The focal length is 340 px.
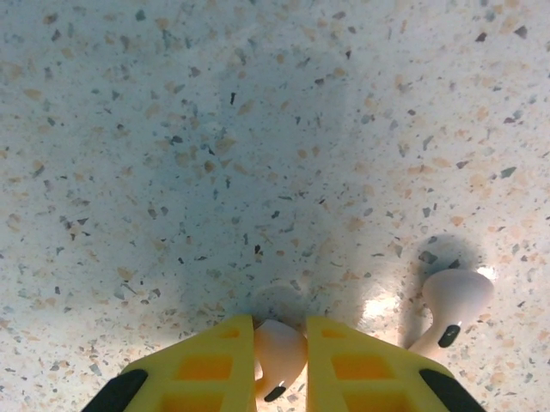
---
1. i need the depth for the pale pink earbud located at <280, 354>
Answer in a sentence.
The photo places the pale pink earbud located at <280, 354> at a depth of 83 mm.
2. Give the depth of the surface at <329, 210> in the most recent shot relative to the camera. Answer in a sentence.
Seen from the camera, the surface at <329, 210> in the most recent shot lies at a depth of 85 mm.
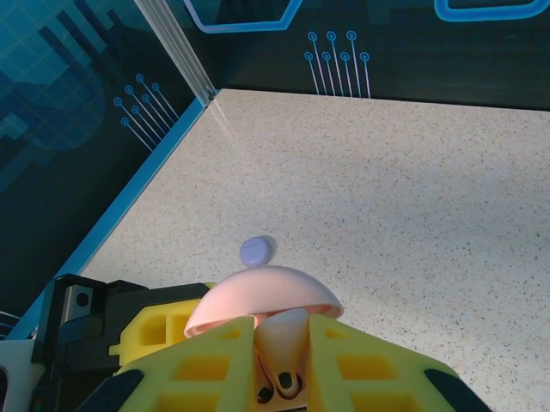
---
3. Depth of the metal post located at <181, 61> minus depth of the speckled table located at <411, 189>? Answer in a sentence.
Seen from the camera, the metal post located at <181, 61> lies further off than the speckled table located at <411, 189> by about 280 mm.
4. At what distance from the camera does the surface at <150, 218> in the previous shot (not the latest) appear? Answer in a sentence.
The surface at <150, 218> in the previous shot (not the latest) sits 86 mm from the camera.
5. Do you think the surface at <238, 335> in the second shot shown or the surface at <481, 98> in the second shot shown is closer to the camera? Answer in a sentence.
Of the surface at <238, 335> in the second shot shown and the surface at <481, 98> in the second shot shown, the camera is closer to the surface at <238, 335> in the second shot shown.
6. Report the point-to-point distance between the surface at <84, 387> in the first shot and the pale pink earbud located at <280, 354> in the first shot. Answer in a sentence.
Going straight from the surface at <84, 387> in the first shot to the pale pink earbud located at <280, 354> in the first shot covers 65 mm.
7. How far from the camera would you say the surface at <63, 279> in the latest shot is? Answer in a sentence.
The range from the camera to the surface at <63, 279> in the latest shot is 141 mm.
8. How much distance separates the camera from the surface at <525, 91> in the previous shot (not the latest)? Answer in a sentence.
The z-distance from the camera to the surface at <525, 91> in the previous shot (not the latest) is 76 mm.
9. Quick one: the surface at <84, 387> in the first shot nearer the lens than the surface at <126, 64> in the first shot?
no
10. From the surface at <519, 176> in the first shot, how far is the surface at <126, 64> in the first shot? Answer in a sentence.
Measured point to point, the surface at <519, 176> in the first shot and the surface at <126, 64> in the first shot are 97 mm apart.
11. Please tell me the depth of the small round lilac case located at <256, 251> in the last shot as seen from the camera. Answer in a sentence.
The small round lilac case located at <256, 251> in the last shot appears at a camera distance of 511 mm.
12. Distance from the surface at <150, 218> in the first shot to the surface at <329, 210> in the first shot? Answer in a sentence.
Between the surface at <329, 210> in the first shot and the surface at <150, 218> in the first shot, the distance is 45 mm.
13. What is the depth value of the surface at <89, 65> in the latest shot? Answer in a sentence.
The surface at <89, 65> in the latest shot is at a depth of 636 mm.
